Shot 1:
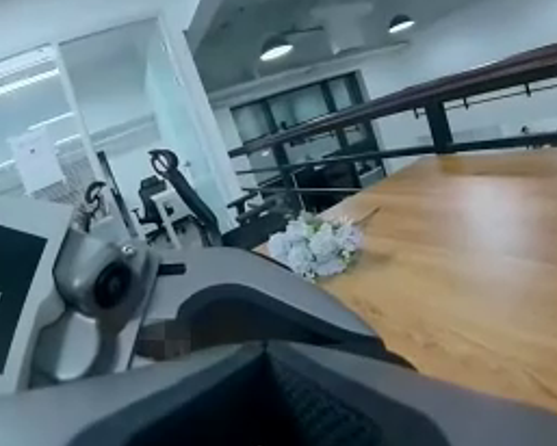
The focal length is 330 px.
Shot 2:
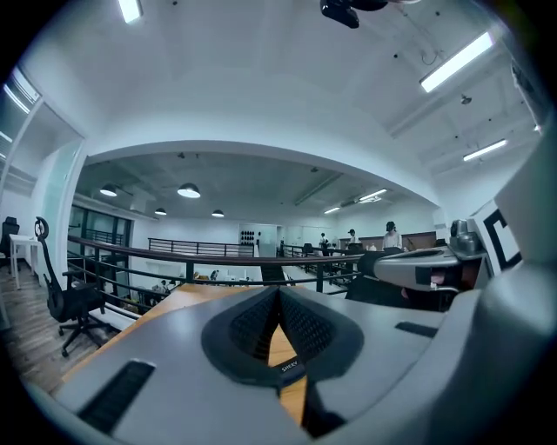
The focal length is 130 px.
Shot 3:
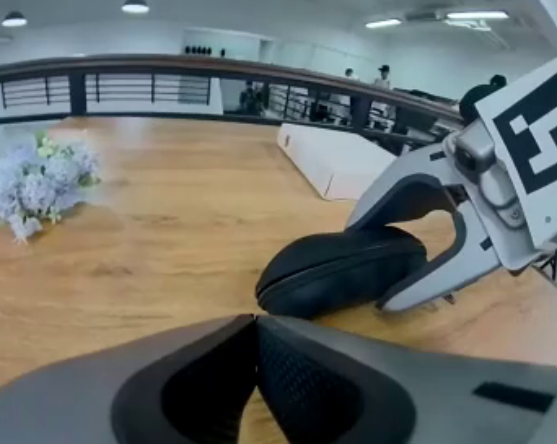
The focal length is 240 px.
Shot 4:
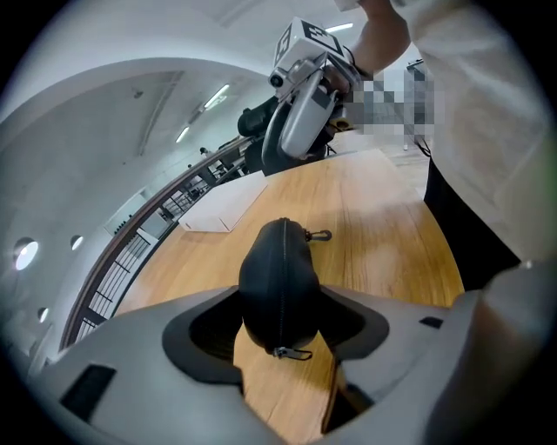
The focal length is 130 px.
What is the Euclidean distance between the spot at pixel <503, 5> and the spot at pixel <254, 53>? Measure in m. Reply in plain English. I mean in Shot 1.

My estimate is 3.94 metres.

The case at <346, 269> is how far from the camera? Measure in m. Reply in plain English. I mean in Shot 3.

The depth is 0.17 metres.

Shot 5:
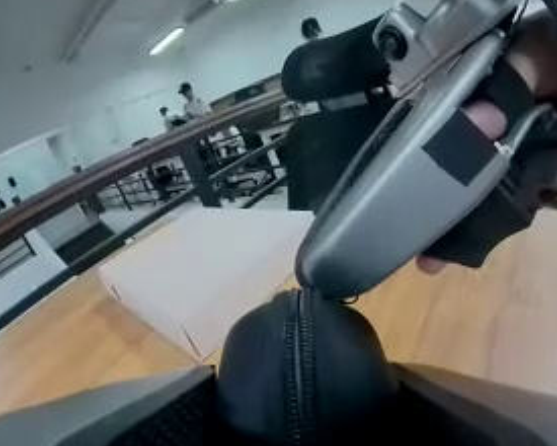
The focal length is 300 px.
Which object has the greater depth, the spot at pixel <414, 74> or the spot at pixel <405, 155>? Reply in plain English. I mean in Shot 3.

The spot at pixel <414, 74>, it's more distant.

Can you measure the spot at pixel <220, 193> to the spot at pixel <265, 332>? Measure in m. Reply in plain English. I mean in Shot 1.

It comes to 2.63 metres.

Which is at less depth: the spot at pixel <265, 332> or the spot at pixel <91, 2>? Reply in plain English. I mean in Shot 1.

the spot at pixel <265, 332>

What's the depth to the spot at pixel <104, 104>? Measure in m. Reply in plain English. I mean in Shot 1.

3.63 metres or so.

